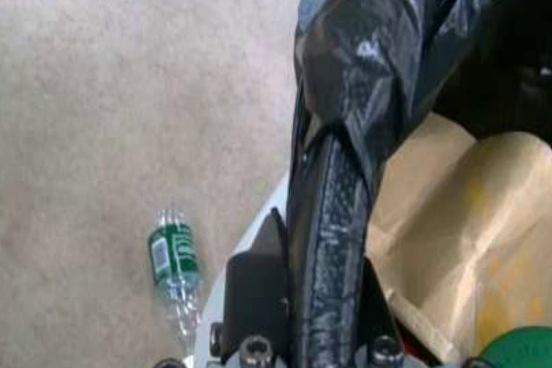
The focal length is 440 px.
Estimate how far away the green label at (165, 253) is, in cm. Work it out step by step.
Physical size ≈ 5.8 cm
Edge pixels: (150, 257), (195, 248)
Size in the image = √((195 - 150)² + (257 - 248)²) = 46 px
Distance = focal length · physical size / size in the image = 440 · 5.8 / 46 = 55.5 cm
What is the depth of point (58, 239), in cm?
57.9
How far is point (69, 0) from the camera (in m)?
0.771
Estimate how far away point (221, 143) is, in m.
0.756
